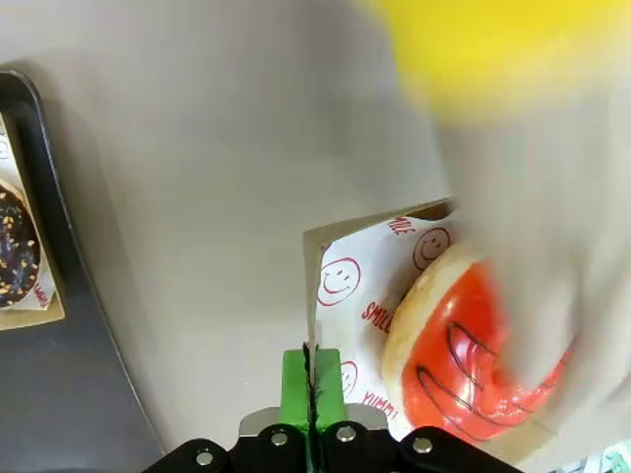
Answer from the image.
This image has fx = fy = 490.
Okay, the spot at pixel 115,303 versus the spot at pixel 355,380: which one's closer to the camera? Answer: spot at pixel 355,380
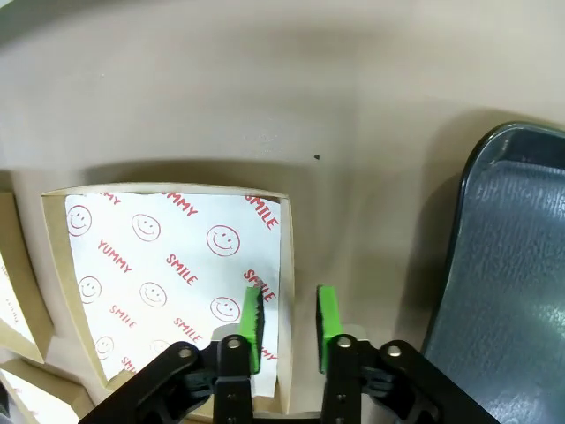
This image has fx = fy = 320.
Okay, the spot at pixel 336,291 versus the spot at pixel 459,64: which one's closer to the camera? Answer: spot at pixel 459,64
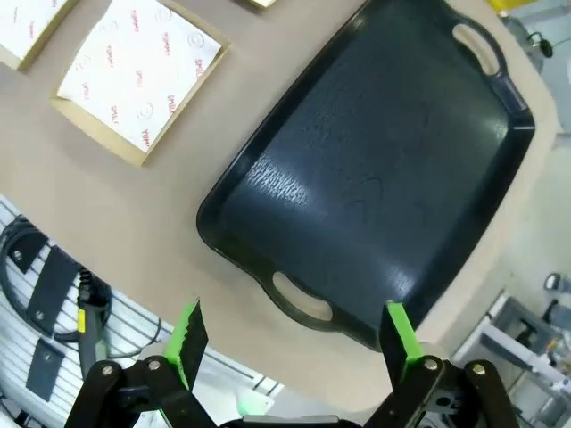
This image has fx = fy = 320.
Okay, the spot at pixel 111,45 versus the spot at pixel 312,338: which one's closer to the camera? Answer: spot at pixel 111,45
